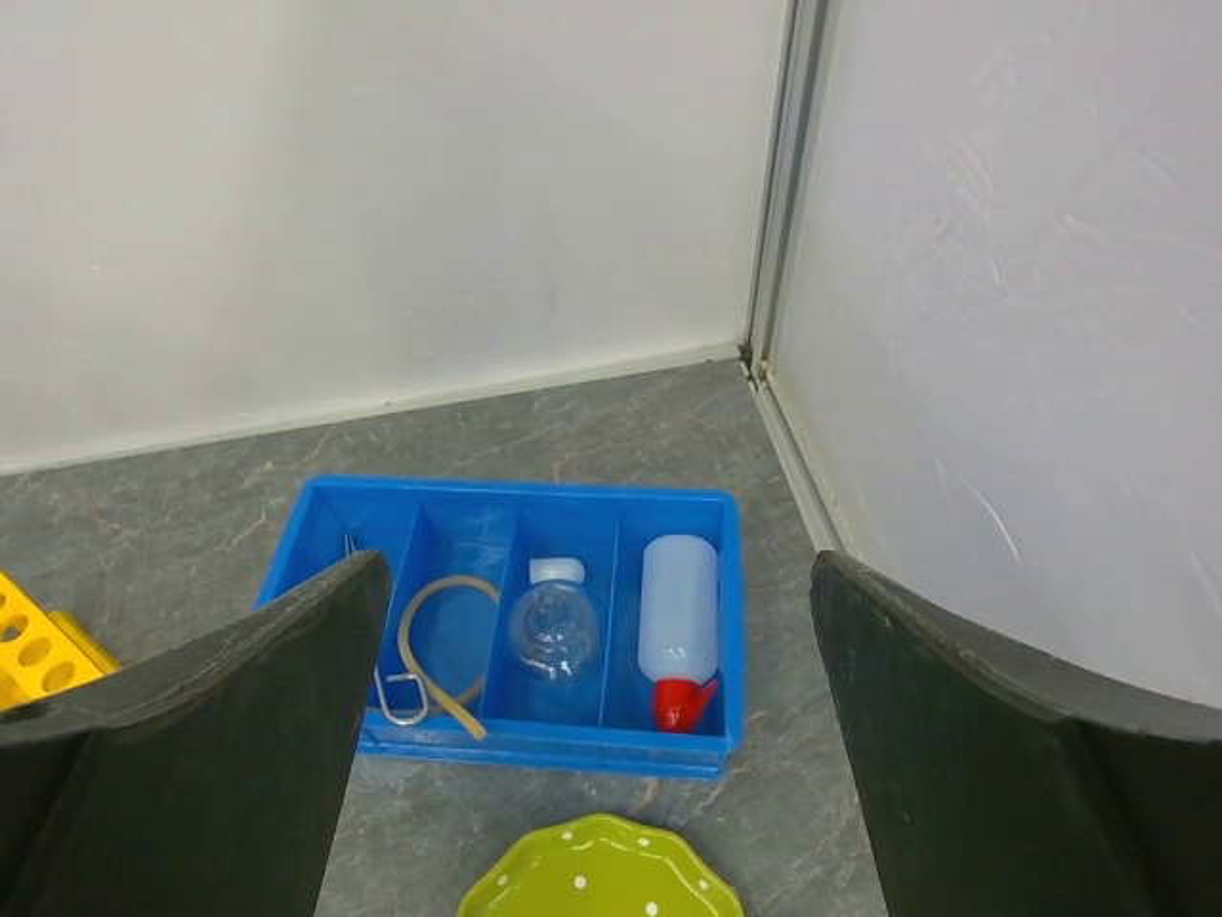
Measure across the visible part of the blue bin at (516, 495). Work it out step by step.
True size ~ 20.7 cm
Edges: (495, 763), (508, 483)
Apparent size = sqrt((508 - 495)**2 + (763 - 483)**2) = 280 px
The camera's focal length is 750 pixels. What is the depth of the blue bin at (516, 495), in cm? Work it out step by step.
Distance from the camera = focal length * true size / apparent size = 750 * 20.7 / 280 = 55.4 cm
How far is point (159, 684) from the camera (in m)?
0.081
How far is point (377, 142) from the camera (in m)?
0.580
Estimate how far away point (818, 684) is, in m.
0.568
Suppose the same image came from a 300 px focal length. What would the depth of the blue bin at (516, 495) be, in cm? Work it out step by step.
Distance from the camera = focal length * true size / apparent size = 300 * 20.7 / 280 = 22.2 cm
